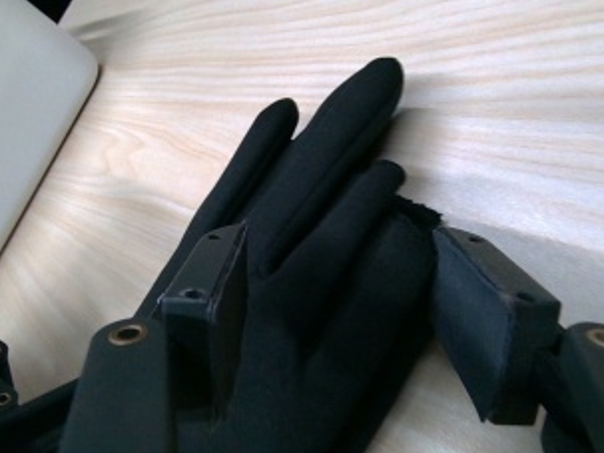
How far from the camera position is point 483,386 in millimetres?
75

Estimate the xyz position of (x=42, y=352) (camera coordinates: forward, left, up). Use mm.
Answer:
(246, 149, -72)

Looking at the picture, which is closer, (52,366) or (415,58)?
(415,58)

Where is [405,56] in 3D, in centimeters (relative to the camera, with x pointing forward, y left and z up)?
(16.7, -4.0, 6.5)

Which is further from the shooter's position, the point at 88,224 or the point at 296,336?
the point at 88,224

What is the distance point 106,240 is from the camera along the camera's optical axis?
0.252 m

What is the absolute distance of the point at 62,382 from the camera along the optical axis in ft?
0.727

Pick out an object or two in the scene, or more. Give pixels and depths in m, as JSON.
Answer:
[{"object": "glove", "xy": [313, 234], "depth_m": 0.125}]

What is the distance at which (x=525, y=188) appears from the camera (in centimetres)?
12.0

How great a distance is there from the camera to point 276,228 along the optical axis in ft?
0.443

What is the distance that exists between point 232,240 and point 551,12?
0.411ft

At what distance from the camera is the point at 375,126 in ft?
0.459

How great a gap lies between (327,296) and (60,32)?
1.137 feet

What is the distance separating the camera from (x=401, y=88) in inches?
5.73

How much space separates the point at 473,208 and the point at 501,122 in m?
0.029

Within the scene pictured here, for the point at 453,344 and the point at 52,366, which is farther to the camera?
the point at 52,366

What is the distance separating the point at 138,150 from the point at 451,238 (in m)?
0.232

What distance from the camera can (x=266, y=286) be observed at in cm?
12.3
